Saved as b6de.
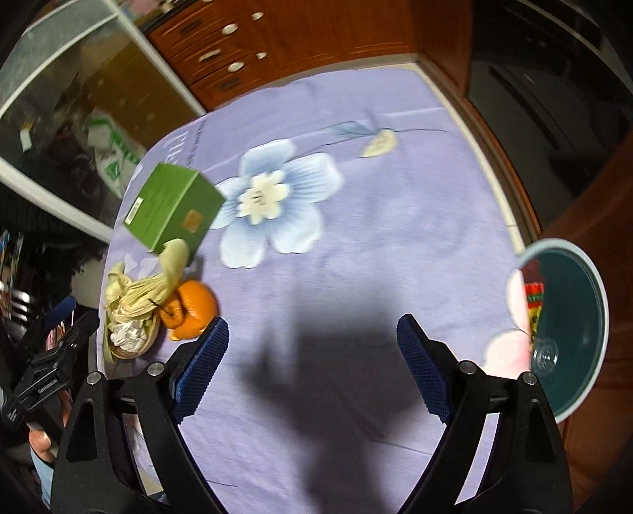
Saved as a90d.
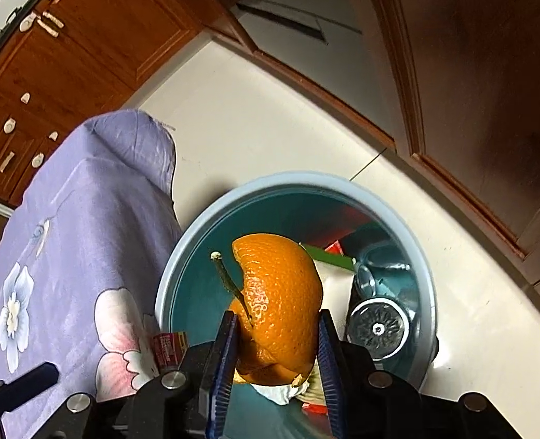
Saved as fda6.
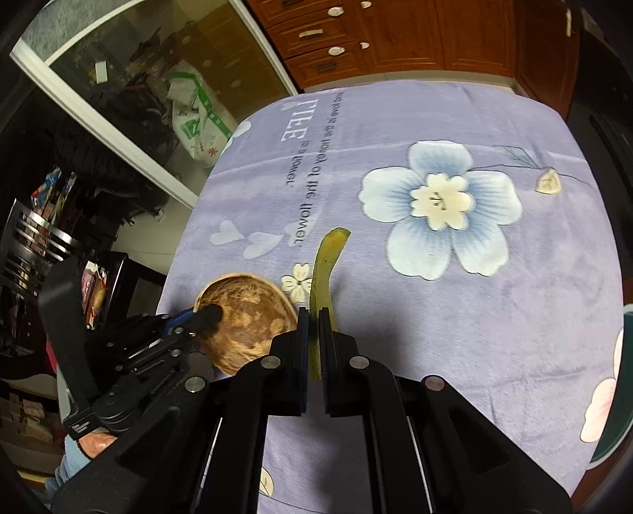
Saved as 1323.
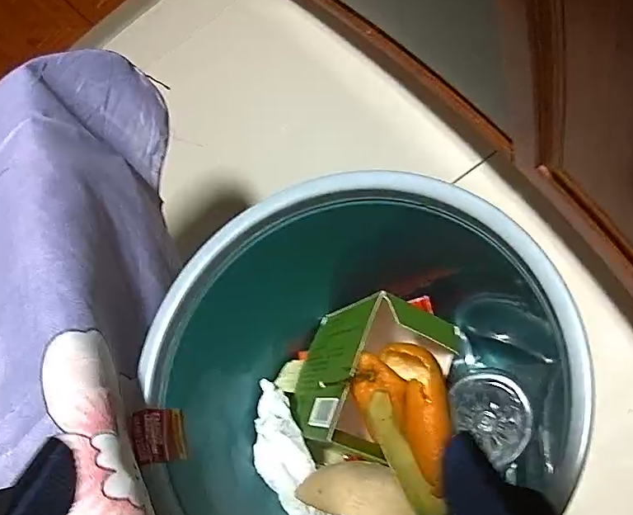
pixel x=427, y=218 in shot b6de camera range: 0.199 m
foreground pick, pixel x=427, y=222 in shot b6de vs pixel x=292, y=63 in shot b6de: Pixel x=427, y=222 in shot b6de
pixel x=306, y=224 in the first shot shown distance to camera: 0.234 m
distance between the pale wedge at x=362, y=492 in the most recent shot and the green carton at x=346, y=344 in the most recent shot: 0.093 m
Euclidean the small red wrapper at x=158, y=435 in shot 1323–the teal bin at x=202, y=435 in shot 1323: 0.049 m
